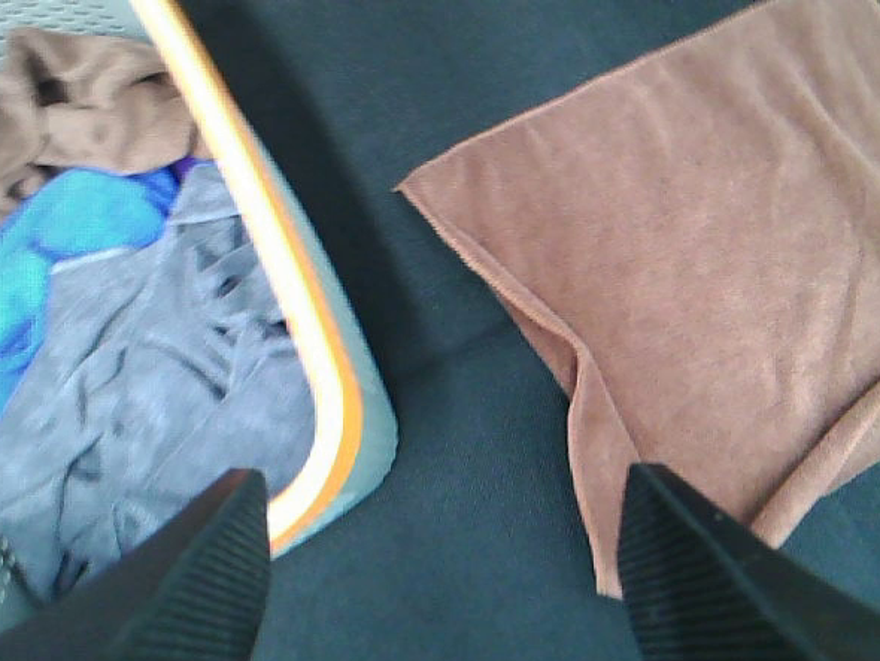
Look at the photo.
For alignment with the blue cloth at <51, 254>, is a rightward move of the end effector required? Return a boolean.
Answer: false
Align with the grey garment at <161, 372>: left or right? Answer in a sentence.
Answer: Relative to my fingers, the grey garment at <161, 372> is on my left.
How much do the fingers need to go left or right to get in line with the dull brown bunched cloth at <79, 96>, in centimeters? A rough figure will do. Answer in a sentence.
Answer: Measured sideways from the fingers, the position of the dull brown bunched cloth at <79, 96> is 22 centimeters to the left.
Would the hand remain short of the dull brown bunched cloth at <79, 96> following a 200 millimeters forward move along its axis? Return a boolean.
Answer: true
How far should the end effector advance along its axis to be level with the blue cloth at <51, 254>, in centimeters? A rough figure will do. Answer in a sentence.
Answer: The forward distance from the fingertips along the gripper's pointing direction to the blue cloth at <51, 254> is 32 centimeters.
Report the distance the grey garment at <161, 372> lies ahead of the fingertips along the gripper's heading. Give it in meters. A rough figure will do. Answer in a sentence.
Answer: The forward offset of the grey garment at <161, 372> from the gripper's fingertips along the gripper's pointing direction is 0.26 meters.
